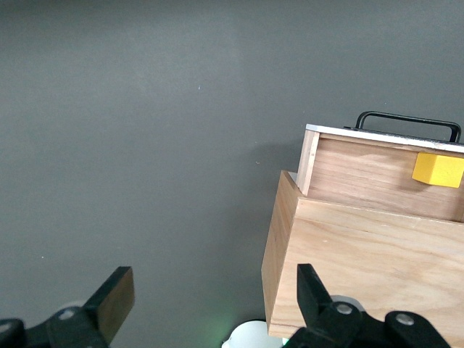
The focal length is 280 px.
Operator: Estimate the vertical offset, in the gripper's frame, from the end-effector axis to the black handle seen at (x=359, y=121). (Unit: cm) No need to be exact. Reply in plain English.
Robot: The up/down offset of the black handle seen at (x=359, y=121) from the tool axis, in the tool frame, is 13 cm up.
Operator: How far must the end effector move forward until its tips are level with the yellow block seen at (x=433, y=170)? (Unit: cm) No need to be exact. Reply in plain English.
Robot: The approach-axis offset between the TCP and the yellow block seen at (x=433, y=170) is 28 cm.
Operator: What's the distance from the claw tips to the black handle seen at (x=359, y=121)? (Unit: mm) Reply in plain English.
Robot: The distance from the fingertips to the black handle seen at (x=359, y=121) is 382 mm.
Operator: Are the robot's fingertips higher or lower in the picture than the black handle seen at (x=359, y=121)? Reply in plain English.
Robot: In the picture, the robot's fingertips appear lower than the black handle seen at (x=359, y=121).
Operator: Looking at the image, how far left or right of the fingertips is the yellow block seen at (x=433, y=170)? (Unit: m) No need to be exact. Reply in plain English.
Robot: For the fingers to line up with the yellow block seen at (x=433, y=170), the hand should shift 0.33 m to the right.
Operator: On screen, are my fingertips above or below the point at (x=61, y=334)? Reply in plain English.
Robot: In the photo, the fingertips are above the point at (x=61, y=334).
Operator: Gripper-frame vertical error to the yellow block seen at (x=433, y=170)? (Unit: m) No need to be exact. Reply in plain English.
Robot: The up/down offset of the yellow block seen at (x=433, y=170) from the tool axis, in the end effector's frame, is 0.05 m up.
